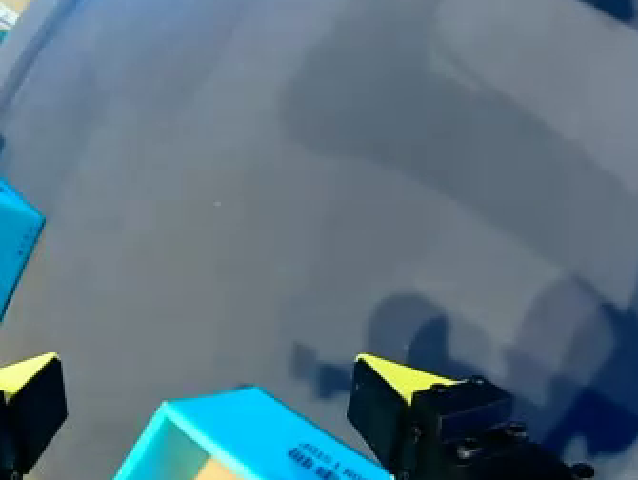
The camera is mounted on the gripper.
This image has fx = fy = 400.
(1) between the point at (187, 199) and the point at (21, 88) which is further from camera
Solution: The point at (21, 88).
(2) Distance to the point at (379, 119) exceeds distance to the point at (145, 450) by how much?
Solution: 0.169 meters.
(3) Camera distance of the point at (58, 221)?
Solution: 0.497 meters.
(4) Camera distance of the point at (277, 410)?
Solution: 0.338 meters.
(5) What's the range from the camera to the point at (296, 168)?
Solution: 0.414 meters.
